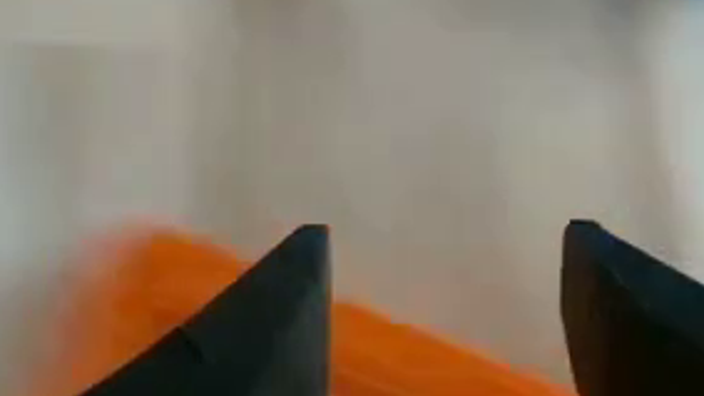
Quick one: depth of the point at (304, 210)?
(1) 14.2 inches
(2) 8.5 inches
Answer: (2)
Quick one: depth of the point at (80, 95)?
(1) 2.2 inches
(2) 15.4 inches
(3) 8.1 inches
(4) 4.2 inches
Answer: (3)
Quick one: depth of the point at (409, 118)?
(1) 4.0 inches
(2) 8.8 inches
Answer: (2)
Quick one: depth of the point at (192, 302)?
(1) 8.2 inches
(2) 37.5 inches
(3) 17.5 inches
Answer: (1)
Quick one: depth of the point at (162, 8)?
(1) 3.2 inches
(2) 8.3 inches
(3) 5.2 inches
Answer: (2)
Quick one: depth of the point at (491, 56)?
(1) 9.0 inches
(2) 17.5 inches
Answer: (1)
